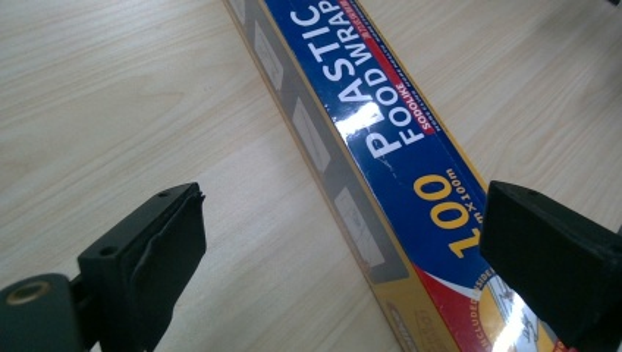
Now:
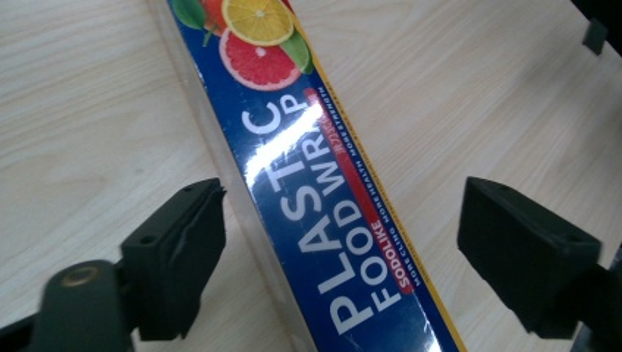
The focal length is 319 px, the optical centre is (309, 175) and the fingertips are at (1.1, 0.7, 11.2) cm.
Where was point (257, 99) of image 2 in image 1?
[300, 2]
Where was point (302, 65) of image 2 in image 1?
out of view
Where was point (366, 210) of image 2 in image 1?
[390, 76]
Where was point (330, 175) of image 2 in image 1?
[360, 52]
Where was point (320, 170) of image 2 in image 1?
[352, 49]
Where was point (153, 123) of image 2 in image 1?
[217, 56]
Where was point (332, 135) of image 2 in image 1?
[360, 26]
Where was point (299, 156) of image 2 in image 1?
[335, 39]
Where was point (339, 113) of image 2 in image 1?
[365, 16]
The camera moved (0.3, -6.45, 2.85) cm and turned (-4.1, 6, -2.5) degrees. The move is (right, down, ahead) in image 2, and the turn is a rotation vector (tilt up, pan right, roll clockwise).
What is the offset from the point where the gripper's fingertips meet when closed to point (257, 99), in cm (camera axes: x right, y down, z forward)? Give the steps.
In image 1: (300, 2)
Lens distortion: small
Without the rotation = (300, 2) rotated by (4.1, -6, 2.5) degrees = (274, -31)
Parallax in y = -31 − 99 = -130 px
Pixels from centre = -31 − 175 = -206 px
Depth = (focal length × move down − pixels from centre × move ahead) ÷ parallax = (319 × (-6.45) − (-206) × 2.85) ÷ (-130) = (-2057.55 − (-587.1)) ÷ (-130) = -1470.45 ÷ (-130) = 11.3 cm
Right of the camera = (x − centre x) × depth ÷ focal length = (257 − 309) × 11.3 ÷ 319 = -1.8 cm
Down from the camera = (y − centre y) × depth ÷ focal length = (99 − 175) × 11.3 ÷ 319 = -2.7 cm
From the fingertips = (right, down, depth) − fingertips = (-1.8, -2.7, 11.3) − (1.1, 0.7, 11.2) = (-2.9, -3.4, 0.1) cm
Would closing now pinch that exact spot? no
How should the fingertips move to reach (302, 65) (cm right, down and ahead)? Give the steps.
In image 1: out of view, so can't triangulate
Estimated depth ≈ 13.0 cm
Right of the camera = (x − centre x) × depth ÷ focal length = (302 − 309) × 13.0 ÷ 319 = -0.3 cm
Down from the camera = (y − centre y) × depth ÷ focal length = (65 − 175) × 13.0 ÷ 319 = -4.5 cm
From the fingertips = (right, down, depth) − fingertips = (-0.3, -4.5, 13.0) − (1.1, 0.7, 11.2) = (-1.4, -5.2, 1.8) cm
Would closing now pinch that exact spot? no
